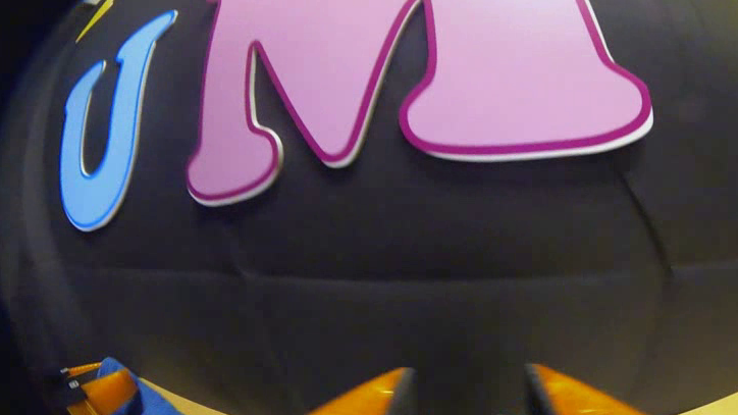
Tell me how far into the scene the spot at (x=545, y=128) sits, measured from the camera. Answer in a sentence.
The camera is separated from the spot at (x=545, y=128) by 15.7 centimetres.

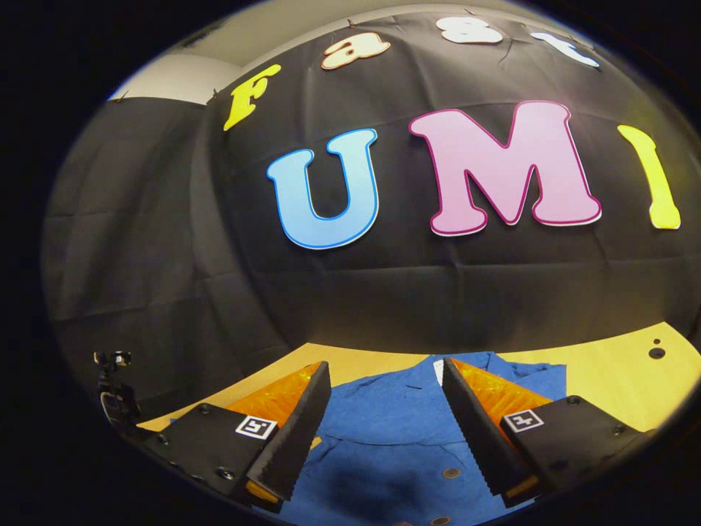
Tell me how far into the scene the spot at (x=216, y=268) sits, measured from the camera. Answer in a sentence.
The camera is separated from the spot at (x=216, y=268) by 70.7 centimetres.

